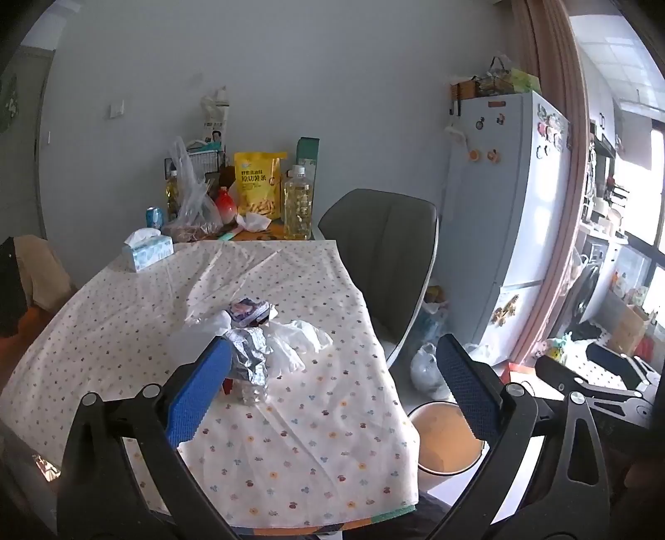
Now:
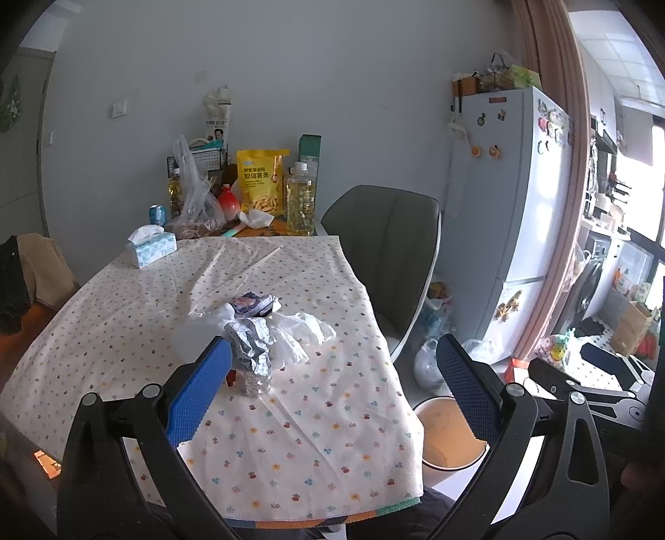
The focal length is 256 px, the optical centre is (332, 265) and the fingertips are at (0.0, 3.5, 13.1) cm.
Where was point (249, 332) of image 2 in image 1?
[246, 343]
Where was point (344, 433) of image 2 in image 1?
[340, 442]
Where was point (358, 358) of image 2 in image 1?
[355, 366]
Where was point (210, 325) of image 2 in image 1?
[207, 332]
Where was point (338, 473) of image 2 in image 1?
[335, 481]
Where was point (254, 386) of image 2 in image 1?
[251, 395]
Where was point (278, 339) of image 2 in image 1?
[274, 349]
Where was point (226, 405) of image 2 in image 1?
[223, 413]
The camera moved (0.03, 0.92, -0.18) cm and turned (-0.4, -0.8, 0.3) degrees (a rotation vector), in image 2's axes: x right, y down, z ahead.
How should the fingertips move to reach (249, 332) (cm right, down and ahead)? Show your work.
Match in image 1: (246, 343)
Lens distortion: small
Without the rotation = (246, 343) rotated by (0.4, 0.8, -0.3) degrees = (251, 341)
Shift in y = 341 − 332 = 9 px, too small to triangulate
Depth by eye ≈ 24.7 cm
Right of the camera ≈ -8.5 cm
Down from the camera ≈ 6.9 cm
Offset = (right, down, depth) − fingertips = (-8.5, 6.9, 24.7) − (0.0, 3.5, 13.1) = (-8.5, 3.4, 11.6) cm
Would closing now pinch that exact spot? no
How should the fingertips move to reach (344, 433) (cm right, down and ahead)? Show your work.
Match in image 1: (340, 442)
Lens distortion: too large to triangulate
Depth by eye ≈ 23.0 cm
Right of the camera ≈ 1.3 cm
Down from the camera ≈ 17.9 cm
Offset = (right, down, depth) − fingertips = (1.3, 17.9, 23.0) − (0.0, 3.5, 13.1) = (1.3, 14.4, 9.9) cm
Would closing now pinch that exact spot? no
